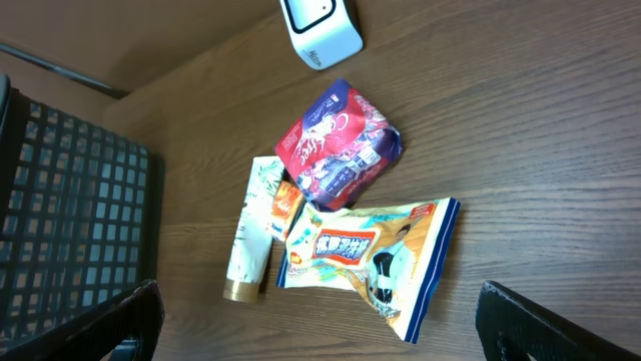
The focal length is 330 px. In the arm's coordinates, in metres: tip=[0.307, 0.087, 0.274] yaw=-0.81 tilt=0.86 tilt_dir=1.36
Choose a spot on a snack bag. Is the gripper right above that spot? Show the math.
Snack bag: pixel (371, 251)
Spot straight below the gripper: (472, 274)
Error right in the picture ~ -0.080 m
Error up in the picture ~ 0.021 m
Picture right, in the arm's axes = (cos(yaw), sin(yaw)) = (cos(-0.81), sin(-0.81)) = (0.689, -0.724)
Picture up, in the arm's axes = (-sin(yaw), cos(yaw)) = (0.724, 0.689)
Move = error right * picture right + error up * picture up = -0.080 * (0.689, -0.724) + 0.021 * (0.724, 0.689) = (-0.040, 0.072) m
Goal = tip + move = (0.307, 0.087) + (-0.040, 0.072) = (0.267, 0.159) m
Length of the move = sqrt((-0.040)**2 + 0.072**2) = 0.082 m
Lined up (within 0.02 m)? 0.082 >= 0.02, so no
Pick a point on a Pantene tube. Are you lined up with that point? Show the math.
Pantene tube: pixel (252, 242)
Spot straight below the gripper: (472, 274)
Error right in the picture ~ -0.272 m
Error up in the picture ~ 0.036 m
Picture right, in the arm's axes = (cos(yaw), sin(yaw)) = (cos(-0.81), sin(-0.81)) = (0.689, -0.724)
Picture up, in the arm's axes = (-sin(yaw), cos(yaw)) = (0.724, 0.689)
Move = error right * picture right + error up * picture up = -0.272 * (0.689, -0.724) + 0.036 * (0.724, 0.689) = (-0.161, 0.222) m
Goal = tip + move = (0.307, 0.087) + (-0.161, 0.222) = (0.146, 0.309) m
Length of the move = sqrt((-0.161)**2 + 0.222**2) = 0.274 m
Lined up (within 0.02 m)? 0.274 >= 0.02, so no
